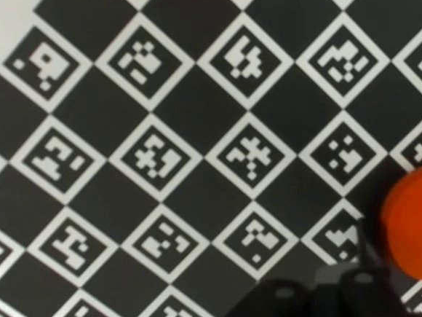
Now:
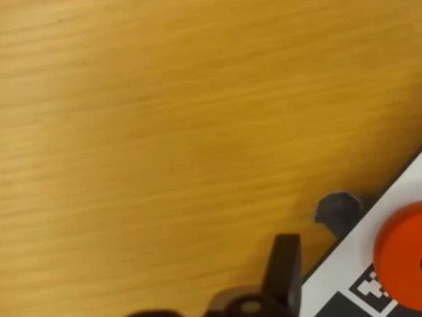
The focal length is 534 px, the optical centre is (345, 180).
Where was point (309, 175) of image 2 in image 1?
out of view
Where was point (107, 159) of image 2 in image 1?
out of view
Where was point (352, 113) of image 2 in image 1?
out of view
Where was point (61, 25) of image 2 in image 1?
out of view
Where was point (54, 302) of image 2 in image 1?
out of view
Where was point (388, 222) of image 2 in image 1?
out of view
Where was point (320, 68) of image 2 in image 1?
out of view
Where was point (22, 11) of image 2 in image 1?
out of view
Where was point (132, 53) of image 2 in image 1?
out of view
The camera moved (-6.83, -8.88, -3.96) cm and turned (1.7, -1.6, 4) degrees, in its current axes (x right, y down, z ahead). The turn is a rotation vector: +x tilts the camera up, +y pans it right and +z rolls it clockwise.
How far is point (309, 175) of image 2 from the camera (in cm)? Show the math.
In image 1: out of view, so can't triangulate
Estimated depth ≈ 19.7 cm
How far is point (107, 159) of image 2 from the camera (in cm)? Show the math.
In image 1: out of view, so can't triangulate
Estimated depth ≈ 19.5 cm
